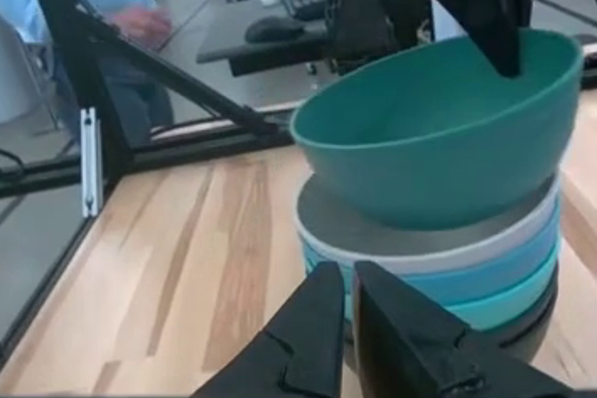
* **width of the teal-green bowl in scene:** 122 mm
